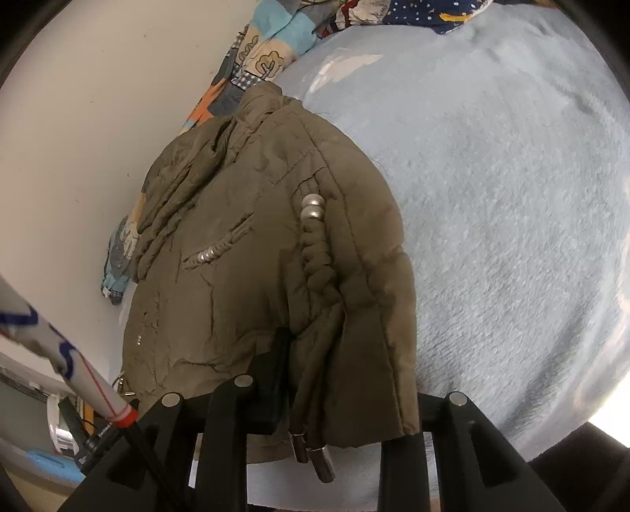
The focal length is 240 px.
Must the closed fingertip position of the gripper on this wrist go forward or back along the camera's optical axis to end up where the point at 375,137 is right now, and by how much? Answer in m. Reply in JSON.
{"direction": "forward", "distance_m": 0.034}

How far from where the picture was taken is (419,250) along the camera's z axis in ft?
0.361

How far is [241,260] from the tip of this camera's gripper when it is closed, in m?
0.067

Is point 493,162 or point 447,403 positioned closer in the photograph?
point 447,403

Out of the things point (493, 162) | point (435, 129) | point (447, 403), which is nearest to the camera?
point (447, 403)

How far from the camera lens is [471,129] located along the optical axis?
10.8 cm

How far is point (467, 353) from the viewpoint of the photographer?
8.0 centimetres

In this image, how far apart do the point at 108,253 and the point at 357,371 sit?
150.8cm

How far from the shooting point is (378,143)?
158 millimetres

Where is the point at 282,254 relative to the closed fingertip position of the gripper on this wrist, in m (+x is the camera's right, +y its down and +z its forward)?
(-0.016, -0.045, -0.004)

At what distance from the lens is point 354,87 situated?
222mm

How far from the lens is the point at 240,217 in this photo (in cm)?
17.4

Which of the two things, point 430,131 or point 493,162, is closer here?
point 493,162

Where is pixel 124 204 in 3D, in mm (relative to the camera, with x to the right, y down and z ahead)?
(-1170, -422, 1133)

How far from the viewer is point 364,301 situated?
0.272 feet

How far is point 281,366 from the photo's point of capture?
8.9 cm

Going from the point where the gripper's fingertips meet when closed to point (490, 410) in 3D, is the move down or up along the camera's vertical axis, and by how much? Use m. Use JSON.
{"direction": "down", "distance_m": 0.018}

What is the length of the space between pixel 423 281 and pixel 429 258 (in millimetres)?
11

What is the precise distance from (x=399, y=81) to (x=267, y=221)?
19.9 centimetres

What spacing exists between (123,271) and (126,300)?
0.162 m

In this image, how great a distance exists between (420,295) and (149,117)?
1383 millimetres

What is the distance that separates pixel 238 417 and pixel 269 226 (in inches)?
4.17

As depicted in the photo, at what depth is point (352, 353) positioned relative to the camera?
0.078 meters

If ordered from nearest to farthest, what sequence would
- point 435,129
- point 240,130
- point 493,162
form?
point 493,162, point 435,129, point 240,130

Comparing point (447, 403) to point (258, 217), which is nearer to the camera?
point (447, 403)

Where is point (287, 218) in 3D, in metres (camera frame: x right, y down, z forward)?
(-0.013, -0.029, 0.131)

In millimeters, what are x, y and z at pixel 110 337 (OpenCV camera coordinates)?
(-992, 324, 847)
